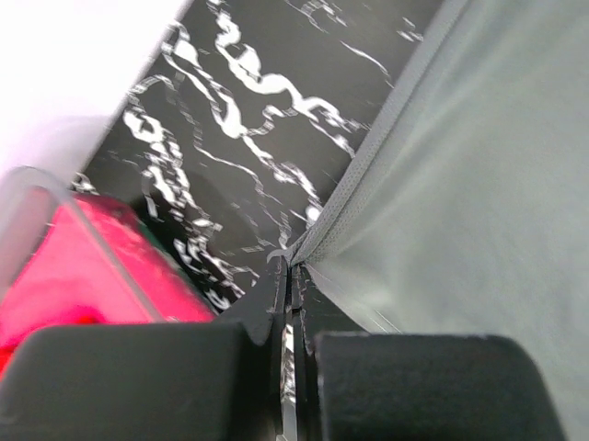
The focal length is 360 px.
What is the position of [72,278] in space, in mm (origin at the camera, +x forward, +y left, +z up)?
(304, 191, -47)

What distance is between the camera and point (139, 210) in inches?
13.14

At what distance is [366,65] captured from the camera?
24.8cm

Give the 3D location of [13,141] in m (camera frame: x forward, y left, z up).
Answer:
(0.273, 0.217, 0.063)

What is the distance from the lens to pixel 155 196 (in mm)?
325

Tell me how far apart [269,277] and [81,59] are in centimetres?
24.9

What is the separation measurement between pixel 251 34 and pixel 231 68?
0.030 m

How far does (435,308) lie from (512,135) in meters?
0.124

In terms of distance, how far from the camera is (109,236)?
29.5 cm

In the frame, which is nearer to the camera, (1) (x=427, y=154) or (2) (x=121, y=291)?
(1) (x=427, y=154)

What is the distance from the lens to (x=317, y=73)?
0.855 ft

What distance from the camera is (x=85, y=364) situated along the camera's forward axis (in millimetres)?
32

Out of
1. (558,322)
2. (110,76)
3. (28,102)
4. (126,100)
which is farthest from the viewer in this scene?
(126,100)

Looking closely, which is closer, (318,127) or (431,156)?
(431,156)

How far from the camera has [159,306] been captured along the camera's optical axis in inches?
11.05

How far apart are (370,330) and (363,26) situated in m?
0.216

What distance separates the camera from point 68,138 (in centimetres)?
30.9

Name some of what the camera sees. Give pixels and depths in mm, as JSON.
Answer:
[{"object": "hem", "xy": [368, 156], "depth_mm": 251}]
